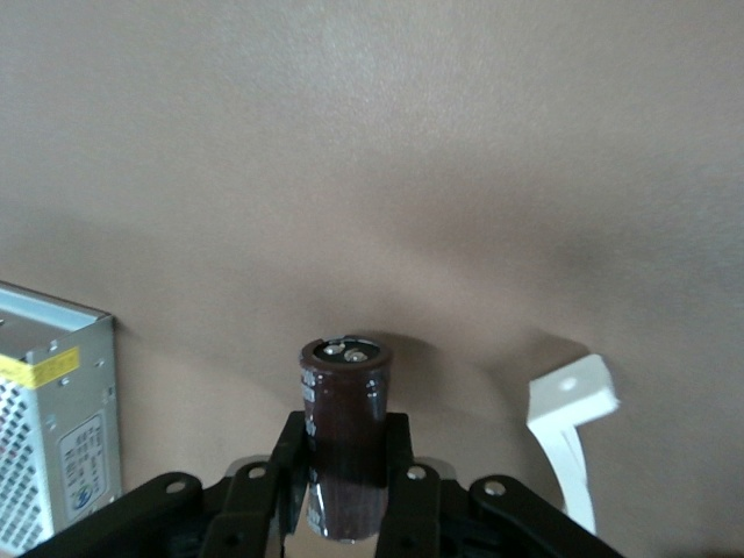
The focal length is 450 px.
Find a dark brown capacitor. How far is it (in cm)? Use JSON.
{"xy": [345, 430], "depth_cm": 13.5}
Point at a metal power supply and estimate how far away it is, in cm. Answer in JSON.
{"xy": [45, 419], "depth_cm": 17.8}
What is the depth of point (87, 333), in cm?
19.0
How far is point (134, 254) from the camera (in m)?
0.19
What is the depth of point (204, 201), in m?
0.17
